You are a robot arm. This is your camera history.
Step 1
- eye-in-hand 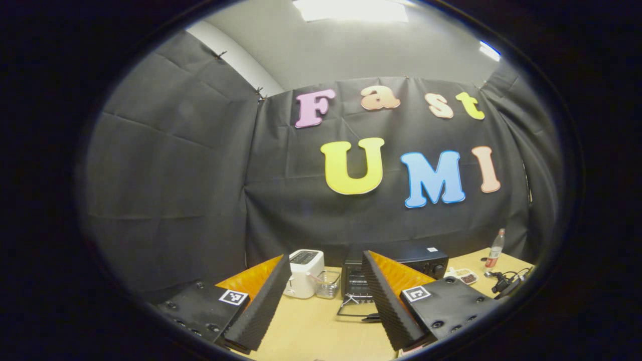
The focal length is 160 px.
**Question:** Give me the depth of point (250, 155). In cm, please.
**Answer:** 102.9

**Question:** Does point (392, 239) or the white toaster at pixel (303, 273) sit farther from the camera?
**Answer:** point (392, 239)

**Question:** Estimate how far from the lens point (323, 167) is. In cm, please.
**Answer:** 87.6

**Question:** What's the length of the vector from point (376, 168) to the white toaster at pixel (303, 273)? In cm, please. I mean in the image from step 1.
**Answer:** 64.8

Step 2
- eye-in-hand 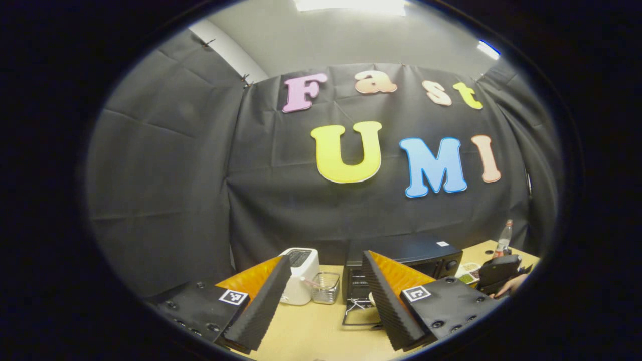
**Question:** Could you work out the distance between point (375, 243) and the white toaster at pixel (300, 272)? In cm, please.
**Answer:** 29.2

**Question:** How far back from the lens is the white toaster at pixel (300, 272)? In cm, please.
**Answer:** 38.4

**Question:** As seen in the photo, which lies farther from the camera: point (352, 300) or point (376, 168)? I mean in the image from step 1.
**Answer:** point (376, 168)

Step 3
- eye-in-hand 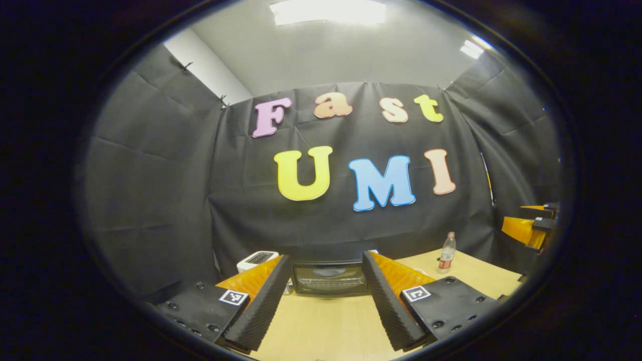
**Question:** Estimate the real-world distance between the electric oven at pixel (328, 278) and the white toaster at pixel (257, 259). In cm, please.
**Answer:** 33.2

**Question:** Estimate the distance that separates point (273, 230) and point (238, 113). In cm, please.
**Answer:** 107.7

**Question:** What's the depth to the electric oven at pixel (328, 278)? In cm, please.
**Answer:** 49.9

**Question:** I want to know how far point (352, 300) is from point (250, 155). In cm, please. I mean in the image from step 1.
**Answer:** 110.4

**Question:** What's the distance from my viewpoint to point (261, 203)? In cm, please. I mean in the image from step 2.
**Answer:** 76.7

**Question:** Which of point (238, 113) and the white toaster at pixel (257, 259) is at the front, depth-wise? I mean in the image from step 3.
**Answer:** white toaster at pixel (257, 259)

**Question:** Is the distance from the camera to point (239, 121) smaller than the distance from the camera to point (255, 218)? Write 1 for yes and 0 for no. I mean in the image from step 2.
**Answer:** 0

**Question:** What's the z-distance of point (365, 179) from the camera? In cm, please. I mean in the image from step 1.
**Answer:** 80.0

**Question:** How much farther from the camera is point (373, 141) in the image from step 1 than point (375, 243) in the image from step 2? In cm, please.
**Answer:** 31.1

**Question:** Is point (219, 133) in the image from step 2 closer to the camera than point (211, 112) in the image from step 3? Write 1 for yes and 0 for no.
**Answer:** 1

